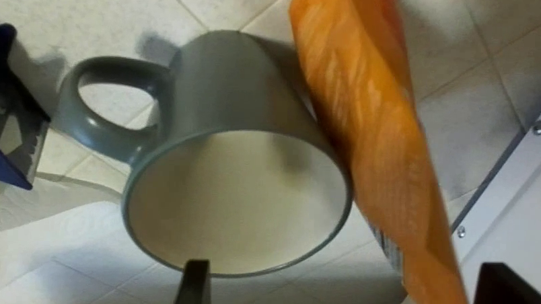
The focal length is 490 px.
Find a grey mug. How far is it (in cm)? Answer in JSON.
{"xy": [236, 196], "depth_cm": 26.7}
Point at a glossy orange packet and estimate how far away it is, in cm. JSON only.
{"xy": [344, 13], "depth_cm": 18.6}
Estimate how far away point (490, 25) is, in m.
0.27
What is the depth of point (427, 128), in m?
0.32
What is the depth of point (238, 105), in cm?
18.9
